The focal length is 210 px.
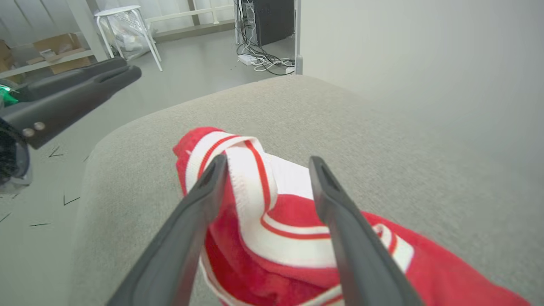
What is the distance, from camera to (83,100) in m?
0.132

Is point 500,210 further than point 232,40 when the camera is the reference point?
No

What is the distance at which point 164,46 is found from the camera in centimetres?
247.2

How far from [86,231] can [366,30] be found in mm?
788

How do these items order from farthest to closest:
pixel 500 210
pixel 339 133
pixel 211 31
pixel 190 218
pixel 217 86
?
pixel 211 31
pixel 217 86
pixel 339 133
pixel 500 210
pixel 190 218

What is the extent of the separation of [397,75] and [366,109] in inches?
13.38

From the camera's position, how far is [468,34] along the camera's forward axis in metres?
0.413

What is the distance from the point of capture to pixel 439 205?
198 millimetres

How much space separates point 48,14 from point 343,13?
259.8cm

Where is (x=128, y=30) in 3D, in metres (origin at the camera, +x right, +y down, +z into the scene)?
(-1.494, -1.277, 2.139)

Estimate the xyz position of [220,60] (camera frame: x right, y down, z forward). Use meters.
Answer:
(-0.440, -0.807, 1.844)

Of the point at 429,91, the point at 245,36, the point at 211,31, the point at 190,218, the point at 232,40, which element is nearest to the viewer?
the point at 190,218

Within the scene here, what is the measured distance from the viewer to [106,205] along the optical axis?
0.246m

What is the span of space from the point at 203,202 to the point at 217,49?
7.845ft

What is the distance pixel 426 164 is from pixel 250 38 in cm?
204.0

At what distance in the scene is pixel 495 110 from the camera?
417mm

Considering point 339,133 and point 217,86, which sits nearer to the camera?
point 339,133

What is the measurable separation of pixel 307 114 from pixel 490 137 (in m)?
0.442

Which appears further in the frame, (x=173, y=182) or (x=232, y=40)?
(x=232, y=40)

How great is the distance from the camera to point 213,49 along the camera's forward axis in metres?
2.170

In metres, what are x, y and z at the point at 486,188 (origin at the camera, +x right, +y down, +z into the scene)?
(0.235, 0.040, 0.213)

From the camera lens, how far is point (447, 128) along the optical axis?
518 millimetres

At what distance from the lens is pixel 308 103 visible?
377mm
